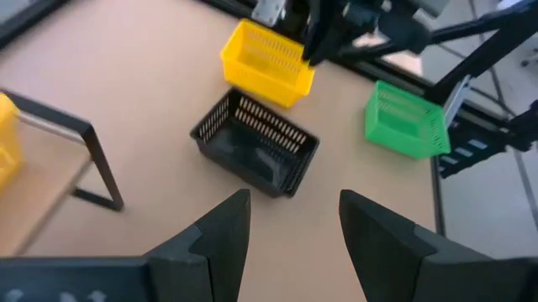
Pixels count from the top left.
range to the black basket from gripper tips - 332 mm
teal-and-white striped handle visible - No
